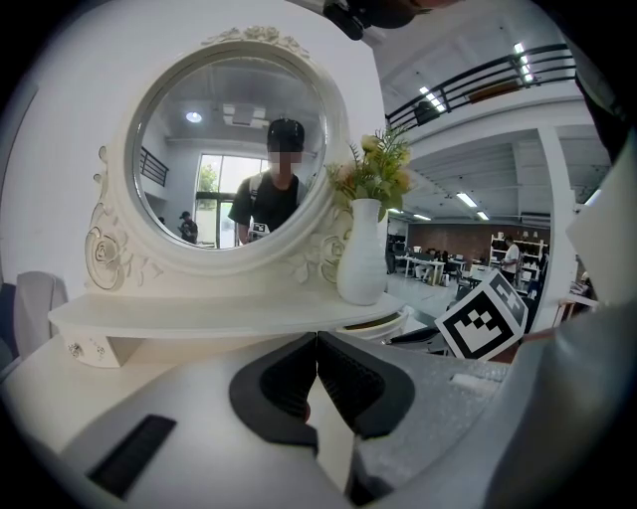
How far apart, point to point, are point x=333, y=310 and point x=241, y=259?
[a] 280 mm [b] 188 mm
Answer: b
How far apart, point to point, are point x=282, y=215 and point x=341, y=254?
[a] 149 mm [b] 544 mm [c] 284 mm [d] 1041 mm
Answer: a
How far apart, point to point, are point x=260, y=263 and point x=264, y=231?
[a] 64 mm [b] 20 mm [c] 44 mm [d] 30 mm
Answer: a
How far away from the viewer does point x=241, y=259 sit?
[a] 54 mm [b] 117 mm [c] 255 mm
Answer: c
Where along the depth axis is point x=282, y=215, counting from the camera?
[a] 494 mm [b] 834 mm [c] 293 mm
Answer: c
Of point x=260, y=263 and point x=341, y=254, which is a longer way from the camera?
[a] point x=341, y=254 [b] point x=260, y=263
Answer: a
what is distance of point x=333, y=310 to the camera
[a] 128 mm [b] 179 mm [c] 250 mm
Answer: c
